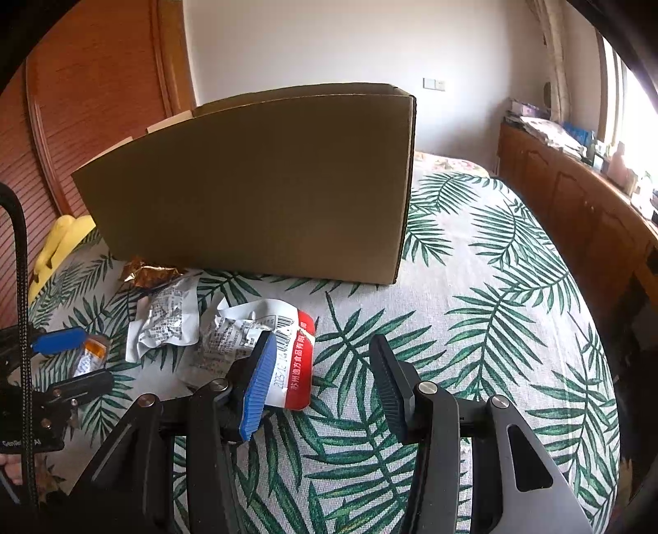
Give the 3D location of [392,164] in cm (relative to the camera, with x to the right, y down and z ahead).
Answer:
(3.4, -5.2, 11.1)

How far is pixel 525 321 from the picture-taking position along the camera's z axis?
134 millimetres

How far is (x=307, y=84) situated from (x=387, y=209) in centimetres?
196.0

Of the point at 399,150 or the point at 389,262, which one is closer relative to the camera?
the point at 399,150

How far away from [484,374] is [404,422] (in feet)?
0.286

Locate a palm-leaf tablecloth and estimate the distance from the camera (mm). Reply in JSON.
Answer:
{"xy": [473, 288], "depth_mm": 163}

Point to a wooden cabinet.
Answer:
(576,197)

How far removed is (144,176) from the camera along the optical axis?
135 mm

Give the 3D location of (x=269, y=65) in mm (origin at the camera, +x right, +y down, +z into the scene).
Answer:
(-403, -1574, 1427)

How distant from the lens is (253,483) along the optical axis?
0.085 meters

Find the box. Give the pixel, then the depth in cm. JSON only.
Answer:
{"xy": [255, 185], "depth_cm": 13.3}

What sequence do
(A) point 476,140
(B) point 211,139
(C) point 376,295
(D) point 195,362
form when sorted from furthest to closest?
(A) point 476,140, (C) point 376,295, (D) point 195,362, (B) point 211,139

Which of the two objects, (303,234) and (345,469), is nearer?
(345,469)

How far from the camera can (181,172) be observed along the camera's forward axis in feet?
0.429

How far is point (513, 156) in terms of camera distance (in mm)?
1287

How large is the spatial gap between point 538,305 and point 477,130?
6.692ft

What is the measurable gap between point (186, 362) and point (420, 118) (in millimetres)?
2038

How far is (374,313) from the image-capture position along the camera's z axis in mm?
157

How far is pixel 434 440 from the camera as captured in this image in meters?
0.050

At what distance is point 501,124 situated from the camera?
133.9cm
